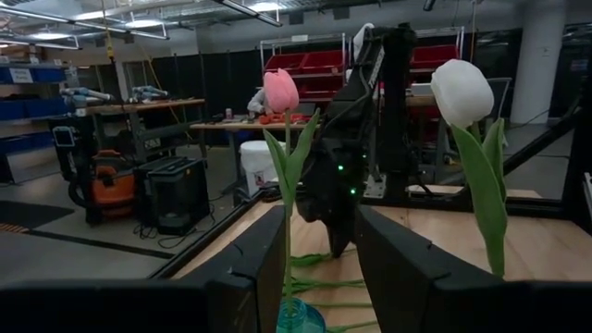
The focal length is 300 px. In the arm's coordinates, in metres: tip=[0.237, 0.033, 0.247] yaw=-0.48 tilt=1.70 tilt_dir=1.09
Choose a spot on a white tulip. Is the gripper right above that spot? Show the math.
White tulip: pixel (461, 89)
Where the gripper would land: below the image
Gap right in the image ≈ 0.094 m
Gap up in the image ≈ 0.094 m
Image right, in the arm's axes = (cos(yaw), sin(yaw)) = (cos(-0.48), sin(-0.48)) = (0.887, -0.462)
Image up, in the arm's axes = (-sin(yaw), cos(yaw)) = (0.462, 0.887)
Move = gap right × image right + gap up × image up = 0.094 × (0.887, -0.462) + 0.094 × (0.462, 0.887) = (0.127, 0.040) m
New position = tip + move = (0.237, 0.033) + (0.127, 0.040) = (0.364, 0.073) m
Distance to move = √(0.127² + 0.040²) = 0.133 m
Lined up (within 0.02 m)? 0.133 ≥ 0.02, so no
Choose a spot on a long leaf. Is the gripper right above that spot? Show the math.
Long leaf: pixel (477, 174)
Where the gripper would land: below the image
Gap right in the image ≈ 0.105 m
Gap up in the image ≈ 0.083 m
Image right, in the arm's axes = (cos(yaw), sin(yaw)) = (cos(-0.48), sin(-0.48)) = (0.887, -0.462)
Image up, in the arm's axes = (-sin(yaw), cos(yaw)) = (0.462, 0.887)
Move = gap right × image right + gap up × image up = 0.105 × (0.887, -0.462) + 0.083 × (0.462, 0.887) = (0.131, 0.025) m
New position = tip + move = (0.237, 0.033) + (0.131, 0.025) = (0.368, 0.058) m
Distance to move = √(0.131² + 0.025²) = 0.133 m
Lined up (within 0.02 m)? 0.133 ≥ 0.02, so no
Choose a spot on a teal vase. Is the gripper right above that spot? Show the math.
Teal vase: pixel (307, 319)
Where the gripper would land: below the image
Gap right in the image ≈ -0.004 m
Gap up in the image ≈ 0.159 m
Image right, in the arm's axes = (cos(yaw), sin(yaw)) = (cos(-0.48), sin(-0.48)) = (0.887, -0.462)
Image up, in the arm's axes = (-sin(yaw), cos(yaw)) = (0.462, 0.887)
Move = gap right × image right + gap up × image up = -0.004 × (0.887, -0.462) + 0.159 × (0.462, 0.887) = (0.070, 0.143) m
New position = tip + move = (0.237, 0.033) + (0.070, 0.143) = (0.307, 0.176) m
Distance to move = √(0.070² + 0.143²) = 0.159 m
Lined up (within 0.02 m)? 0.159 ≥ 0.02, so no
